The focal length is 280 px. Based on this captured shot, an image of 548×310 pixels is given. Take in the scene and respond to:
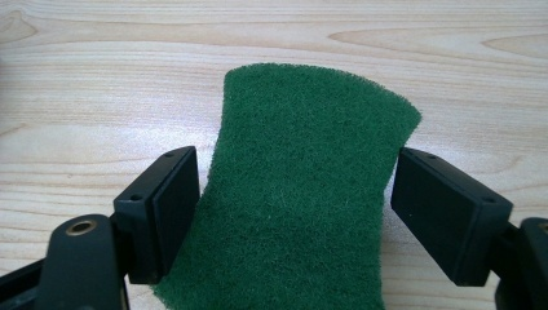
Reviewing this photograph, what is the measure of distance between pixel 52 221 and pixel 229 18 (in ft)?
0.44

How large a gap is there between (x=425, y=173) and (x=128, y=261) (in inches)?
3.15

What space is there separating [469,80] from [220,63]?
0.13m

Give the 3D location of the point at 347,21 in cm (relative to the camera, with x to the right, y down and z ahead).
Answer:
(4.0, -7.3, 15.4)

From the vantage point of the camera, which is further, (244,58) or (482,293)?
(244,58)

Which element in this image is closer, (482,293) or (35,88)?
(482,293)

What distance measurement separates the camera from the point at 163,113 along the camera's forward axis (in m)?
0.14

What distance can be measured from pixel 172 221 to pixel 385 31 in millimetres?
142

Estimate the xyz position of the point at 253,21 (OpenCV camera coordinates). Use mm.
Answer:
(-11, -75, 157)

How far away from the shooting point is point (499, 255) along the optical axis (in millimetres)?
62

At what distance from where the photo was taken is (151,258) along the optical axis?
6.6cm

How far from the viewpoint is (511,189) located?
0.390 feet

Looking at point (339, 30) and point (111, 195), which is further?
point (339, 30)

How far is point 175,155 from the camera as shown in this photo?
0.09 meters

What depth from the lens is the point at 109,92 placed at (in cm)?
14.7

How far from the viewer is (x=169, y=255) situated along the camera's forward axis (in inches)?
2.83

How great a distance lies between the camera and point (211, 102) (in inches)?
5.54

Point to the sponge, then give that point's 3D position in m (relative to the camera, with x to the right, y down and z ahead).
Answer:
(304, 194), at (0.009, 0.012, 0.084)
